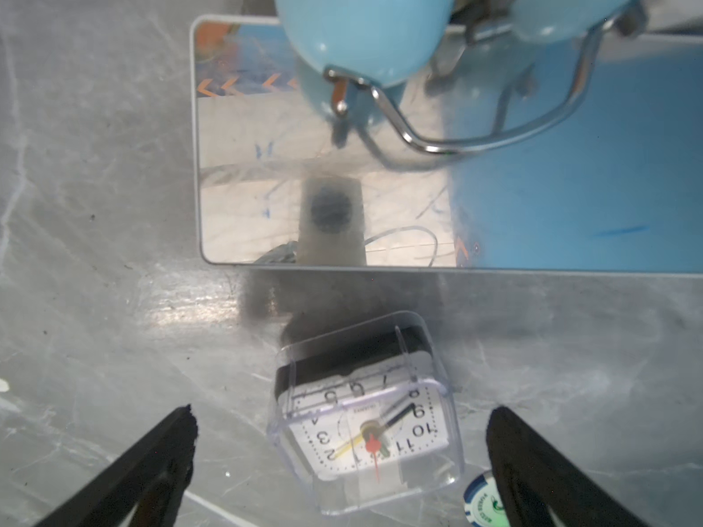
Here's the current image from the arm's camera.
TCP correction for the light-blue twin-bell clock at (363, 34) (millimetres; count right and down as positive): +3, -96
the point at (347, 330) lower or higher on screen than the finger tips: higher
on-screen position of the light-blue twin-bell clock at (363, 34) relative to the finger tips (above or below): above
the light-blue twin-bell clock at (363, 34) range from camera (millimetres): 52
